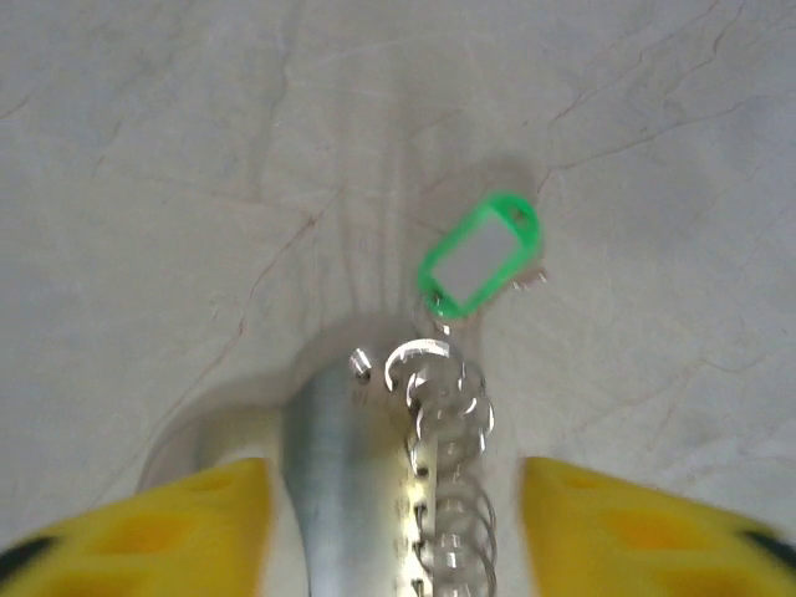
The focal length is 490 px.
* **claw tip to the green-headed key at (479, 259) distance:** 8.1cm
